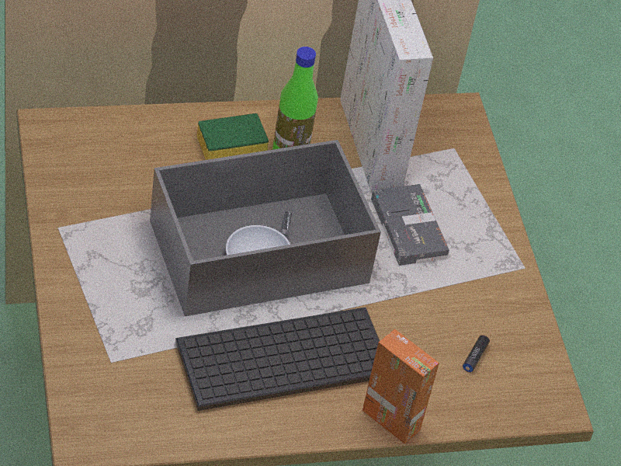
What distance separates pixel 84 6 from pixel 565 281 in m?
1.270

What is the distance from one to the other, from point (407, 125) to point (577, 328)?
98.8 cm

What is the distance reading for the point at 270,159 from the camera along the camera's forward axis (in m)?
2.865

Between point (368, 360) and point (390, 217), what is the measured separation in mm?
292

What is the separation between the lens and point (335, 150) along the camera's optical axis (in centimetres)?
289.1

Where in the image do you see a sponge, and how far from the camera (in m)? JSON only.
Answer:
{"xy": [231, 136], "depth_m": 2.989}

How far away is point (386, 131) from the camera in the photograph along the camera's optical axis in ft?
9.463

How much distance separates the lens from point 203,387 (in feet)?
8.734

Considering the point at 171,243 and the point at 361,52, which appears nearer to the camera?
the point at 171,243

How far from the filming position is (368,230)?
280.5 centimetres

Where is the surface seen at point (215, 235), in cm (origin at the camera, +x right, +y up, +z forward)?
(-15.0, -0.4, 288.1)

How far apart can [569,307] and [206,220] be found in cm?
111.2

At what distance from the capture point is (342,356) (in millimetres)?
2731

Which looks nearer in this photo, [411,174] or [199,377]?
[199,377]

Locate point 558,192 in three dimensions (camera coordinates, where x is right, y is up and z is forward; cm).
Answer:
(53.8, 8.8, 397.2)

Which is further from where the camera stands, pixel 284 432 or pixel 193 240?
pixel 193 240

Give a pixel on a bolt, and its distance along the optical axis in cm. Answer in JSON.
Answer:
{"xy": [286, 224], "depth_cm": 289.6}

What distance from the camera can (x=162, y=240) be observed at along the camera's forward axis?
2.826m

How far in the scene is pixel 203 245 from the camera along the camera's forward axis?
286.5 centimetres
